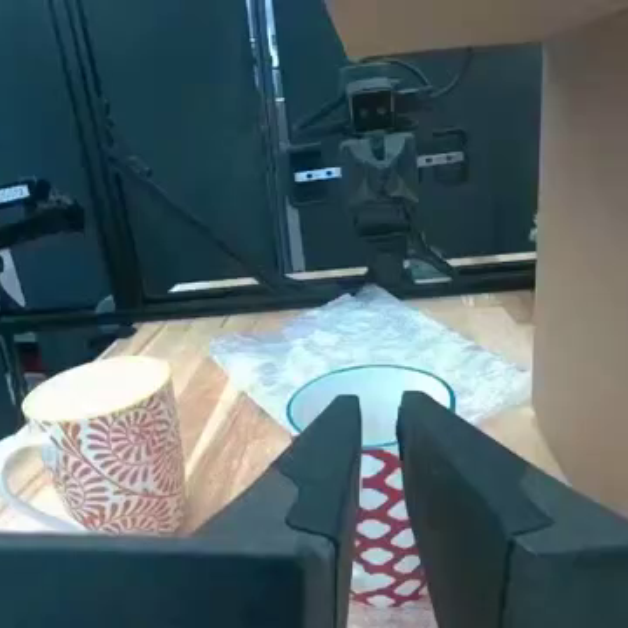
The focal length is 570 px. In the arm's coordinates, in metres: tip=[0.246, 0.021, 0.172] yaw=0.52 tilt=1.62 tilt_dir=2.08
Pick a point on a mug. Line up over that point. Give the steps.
Mug: pixel (102, 433)
Spot straight below the gripper: below the picture
Error right in the picture: about -0.143 m
Error up in the picture: about 0.177 m
Picture right, in the arm's axes = (cos(yaw), sin(yaw)) = (cos(0.52), sin(0.52)) = (0.868, 0.497)
Picture up, in the arm's axes = (-sin(yaw), cos(yaw)) = (-0.497, 0.868)
Move = error right * picture right + error up * picture up = -0.143 * (0.868, 0.497) + 0.177 * (-0.497, 0.868) = (-0.212, 0.083) m
Target = tip + move = (0.246, 0.021) + (-0.212, 0.083) = (0.034, 0.104) m
Distance to move = sqrt((-0.212)^2 + 0.083^2) = 0.228 m
Lined up already (within 0.02 m)? 0.228 >= 0.02, so no
